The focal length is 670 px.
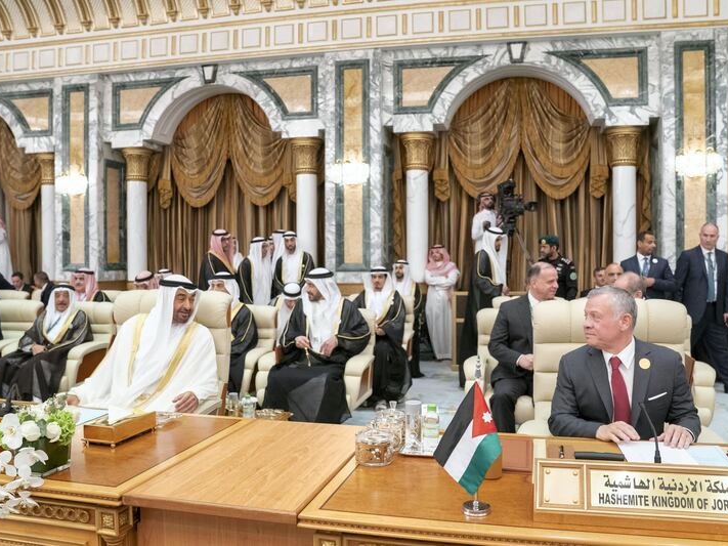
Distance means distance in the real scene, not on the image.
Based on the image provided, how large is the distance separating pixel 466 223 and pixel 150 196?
4.71 metres

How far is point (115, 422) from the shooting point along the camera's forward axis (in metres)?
2.33

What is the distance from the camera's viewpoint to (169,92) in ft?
29.9

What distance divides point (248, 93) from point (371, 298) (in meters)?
3.66

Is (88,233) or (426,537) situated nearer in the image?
(426,537)

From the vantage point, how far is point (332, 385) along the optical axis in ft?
15.2

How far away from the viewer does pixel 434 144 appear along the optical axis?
8.99m

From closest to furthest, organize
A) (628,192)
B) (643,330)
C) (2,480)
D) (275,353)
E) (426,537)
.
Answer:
1. (426,537)
2. (2,480)
3. (643,330)
4. (275,353)
5. (628,192)

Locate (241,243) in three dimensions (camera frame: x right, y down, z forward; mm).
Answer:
(-1827, -441, 9986)

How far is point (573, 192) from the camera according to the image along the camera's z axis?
8936 millimetres

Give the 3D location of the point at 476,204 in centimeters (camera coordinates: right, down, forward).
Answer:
(151, -92, 913)

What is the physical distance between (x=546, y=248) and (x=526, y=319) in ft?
11.5

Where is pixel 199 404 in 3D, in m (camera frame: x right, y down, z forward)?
(-0.85, 0.68, 3.47)

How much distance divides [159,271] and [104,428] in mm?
7324

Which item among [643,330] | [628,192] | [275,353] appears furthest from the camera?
[628,192]

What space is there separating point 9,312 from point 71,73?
14.0 ft

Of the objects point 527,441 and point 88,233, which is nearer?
point 527,441

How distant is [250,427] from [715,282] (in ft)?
17.7

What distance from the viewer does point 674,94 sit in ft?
25.4

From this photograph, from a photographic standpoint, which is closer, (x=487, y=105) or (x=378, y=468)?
(x=378, y=468)

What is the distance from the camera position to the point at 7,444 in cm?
189

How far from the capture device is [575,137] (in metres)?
8.72

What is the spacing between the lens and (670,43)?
7.77 meters
